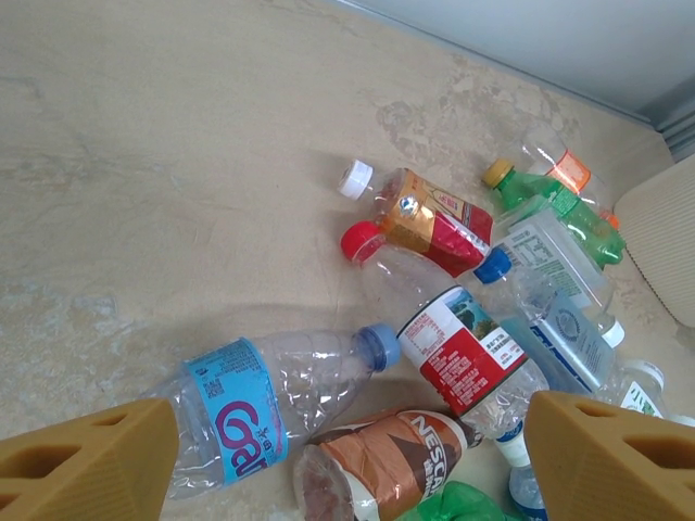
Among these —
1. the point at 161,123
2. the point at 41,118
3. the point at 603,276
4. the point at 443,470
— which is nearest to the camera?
the point at 443,470

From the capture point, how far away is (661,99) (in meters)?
0.826

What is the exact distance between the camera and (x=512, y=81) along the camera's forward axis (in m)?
0.592

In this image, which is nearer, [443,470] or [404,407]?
[443,470]

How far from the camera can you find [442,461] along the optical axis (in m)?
0.253

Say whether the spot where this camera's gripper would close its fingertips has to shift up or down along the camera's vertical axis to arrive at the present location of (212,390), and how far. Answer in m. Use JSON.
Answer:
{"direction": "down", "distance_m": 0.033}

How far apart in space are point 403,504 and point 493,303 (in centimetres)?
19.6

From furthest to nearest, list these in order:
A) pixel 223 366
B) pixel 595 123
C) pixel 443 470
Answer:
1. pixel 595 123
2. pixel 443 470
3. pixel 223 366

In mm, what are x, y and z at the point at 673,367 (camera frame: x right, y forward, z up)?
(404, 511, -134)

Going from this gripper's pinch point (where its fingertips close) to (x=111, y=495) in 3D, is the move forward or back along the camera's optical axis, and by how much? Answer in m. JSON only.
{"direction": "back", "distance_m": 0.023}

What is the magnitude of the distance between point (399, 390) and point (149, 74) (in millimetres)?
311

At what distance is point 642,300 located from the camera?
1.756 feet

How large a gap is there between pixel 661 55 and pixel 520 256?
0.610 metres

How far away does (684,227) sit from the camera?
1.613ft

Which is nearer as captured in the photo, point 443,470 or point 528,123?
point 443,470

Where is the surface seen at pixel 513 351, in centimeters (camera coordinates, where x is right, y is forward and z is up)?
(10.8, 26.8, -5.9)

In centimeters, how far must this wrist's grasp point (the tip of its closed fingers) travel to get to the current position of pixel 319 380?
16.1

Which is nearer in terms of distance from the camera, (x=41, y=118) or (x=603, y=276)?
(x=41, y=118)

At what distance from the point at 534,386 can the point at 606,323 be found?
0.188m

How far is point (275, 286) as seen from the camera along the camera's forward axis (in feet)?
1.010

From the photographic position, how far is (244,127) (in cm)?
34.8

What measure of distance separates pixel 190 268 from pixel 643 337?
522mm

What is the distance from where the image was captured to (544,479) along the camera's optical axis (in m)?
0.086

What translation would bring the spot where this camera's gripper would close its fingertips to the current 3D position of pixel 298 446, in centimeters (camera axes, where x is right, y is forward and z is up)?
(-2.7, 14.7, -7.4)

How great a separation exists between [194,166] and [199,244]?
6.3 cm

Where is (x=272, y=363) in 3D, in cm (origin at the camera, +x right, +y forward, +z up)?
(-4.0, 23.9, -5.9)

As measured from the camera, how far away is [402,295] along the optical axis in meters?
0.291
